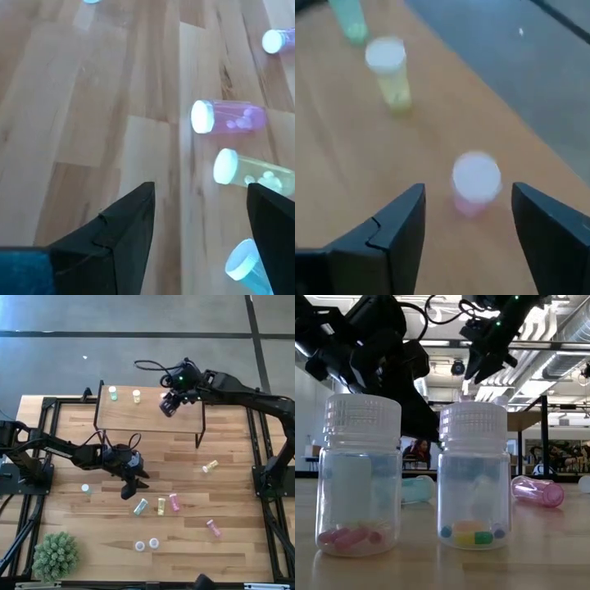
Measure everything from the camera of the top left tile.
1. Where is the pink bottle at [228, 116] left-right relative to the gripper fingers, and how far?
0.027 m right
2. How deep is the pink bottle at [228, 116] relative to the fingertips, in the gripper's pointing direction?
Approximately 0.116 m
3. From the wrist camera view, is the yellow bottle at [254, 171] on the gripper's left side?
No
